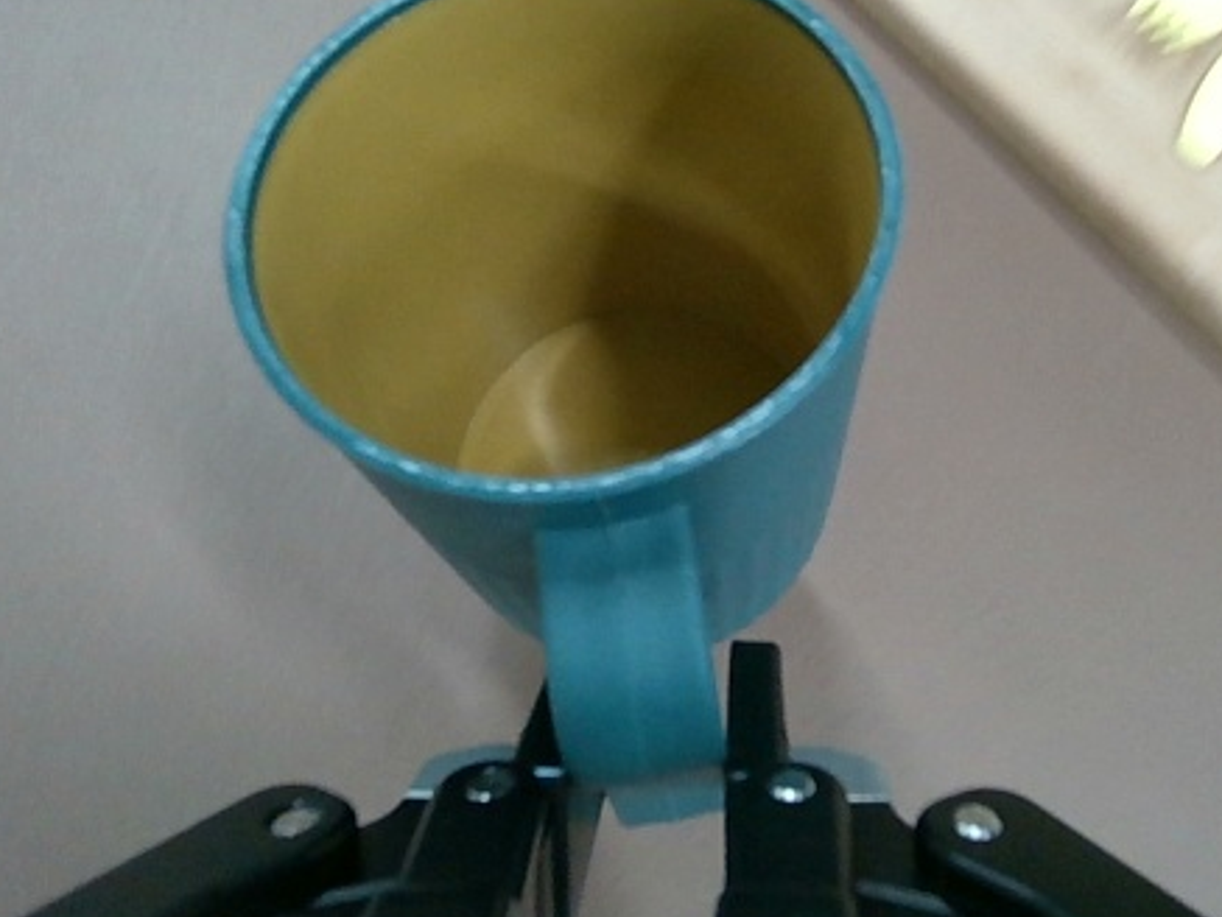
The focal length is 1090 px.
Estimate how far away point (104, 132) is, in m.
0.300
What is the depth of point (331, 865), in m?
0.108
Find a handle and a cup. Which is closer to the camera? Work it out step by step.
Handle: pixel (627, 636), depth ≈ 11.6 cm
Cup: pixel (571, 244), depth ≈ 20.1 cm
Compare the depths: 11.6 < 20.1
Closer: handle
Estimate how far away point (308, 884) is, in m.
0.106
